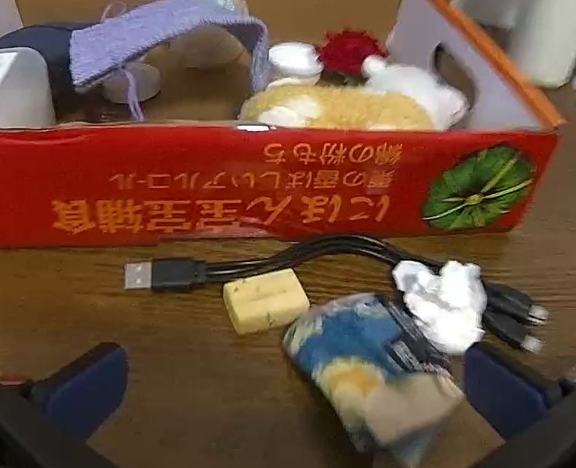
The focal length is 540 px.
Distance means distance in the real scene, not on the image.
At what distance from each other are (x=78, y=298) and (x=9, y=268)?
0.134 ft

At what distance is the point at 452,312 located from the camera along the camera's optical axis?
0.715 ft

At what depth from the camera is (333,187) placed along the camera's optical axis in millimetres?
231

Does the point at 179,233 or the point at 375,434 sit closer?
the point at 375,434

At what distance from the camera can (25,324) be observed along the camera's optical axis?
0.209m

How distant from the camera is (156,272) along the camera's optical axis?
0.227m

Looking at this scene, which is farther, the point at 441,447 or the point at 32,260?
the point at 32,260

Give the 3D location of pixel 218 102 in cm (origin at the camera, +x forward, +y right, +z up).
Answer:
(33.9, -4.5, 8.4)

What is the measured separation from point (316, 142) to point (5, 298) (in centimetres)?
15.2

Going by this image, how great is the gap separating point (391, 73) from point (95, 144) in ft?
0.576

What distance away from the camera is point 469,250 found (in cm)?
26.8

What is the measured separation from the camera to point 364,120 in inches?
9.51

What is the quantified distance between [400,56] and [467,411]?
0.968 ft

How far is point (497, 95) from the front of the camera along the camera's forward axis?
28.3 cm

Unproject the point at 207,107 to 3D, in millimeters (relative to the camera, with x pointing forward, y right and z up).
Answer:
(334, -51, 80)

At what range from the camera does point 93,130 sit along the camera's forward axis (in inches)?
7.61

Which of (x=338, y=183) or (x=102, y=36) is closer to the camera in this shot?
(x=338, y=183)
